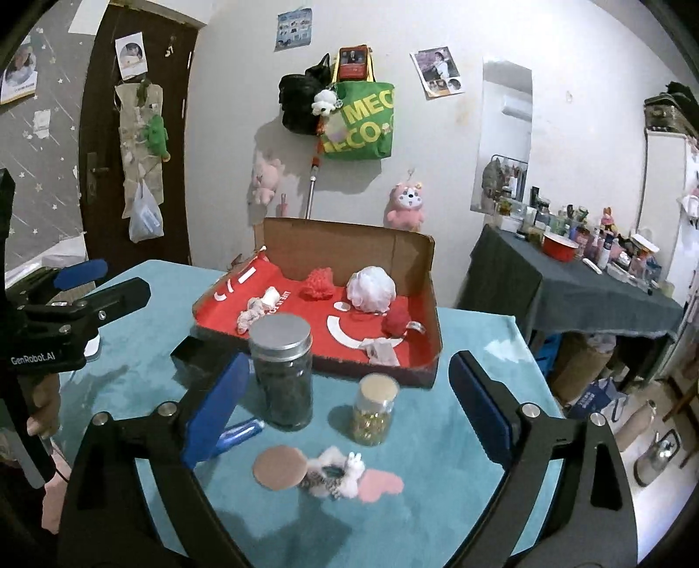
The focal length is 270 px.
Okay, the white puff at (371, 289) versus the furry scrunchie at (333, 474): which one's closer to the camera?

The furry scrunchie

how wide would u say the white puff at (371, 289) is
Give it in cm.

9.3 centimeters

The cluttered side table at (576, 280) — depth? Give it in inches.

25.8 inches

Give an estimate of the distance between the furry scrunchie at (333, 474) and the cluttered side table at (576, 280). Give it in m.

0.909 meters

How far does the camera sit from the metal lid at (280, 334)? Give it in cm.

22.5 centimeters

